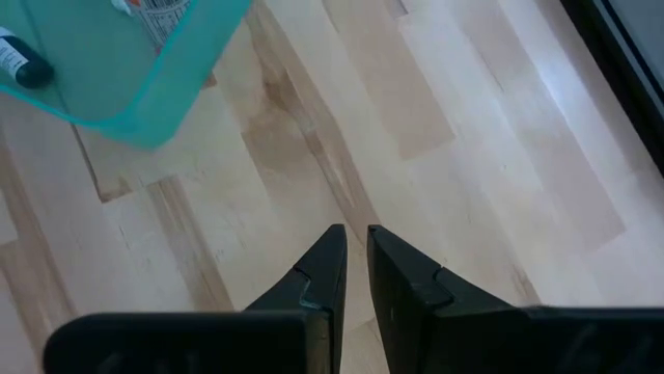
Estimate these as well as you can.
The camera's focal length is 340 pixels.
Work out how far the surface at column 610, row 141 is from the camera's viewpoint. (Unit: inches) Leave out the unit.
9.9
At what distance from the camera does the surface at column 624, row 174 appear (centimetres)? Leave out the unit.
24.8
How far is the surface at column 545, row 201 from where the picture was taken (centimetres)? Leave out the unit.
23.4
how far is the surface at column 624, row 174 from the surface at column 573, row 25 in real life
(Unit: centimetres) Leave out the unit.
12.2
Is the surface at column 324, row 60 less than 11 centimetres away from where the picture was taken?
no
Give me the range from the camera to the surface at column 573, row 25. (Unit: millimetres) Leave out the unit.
266
